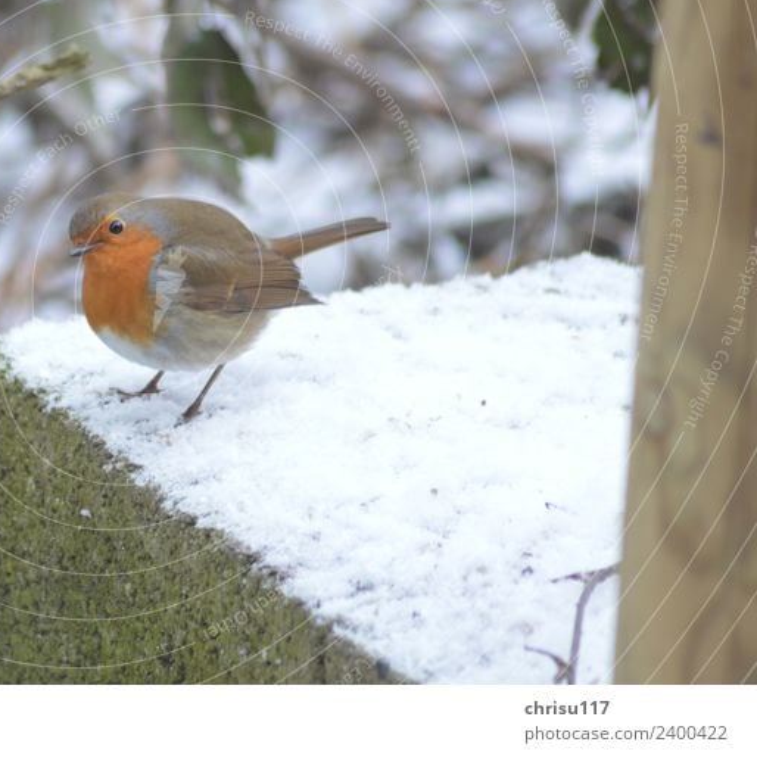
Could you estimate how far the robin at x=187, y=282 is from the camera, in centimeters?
82.0 cm
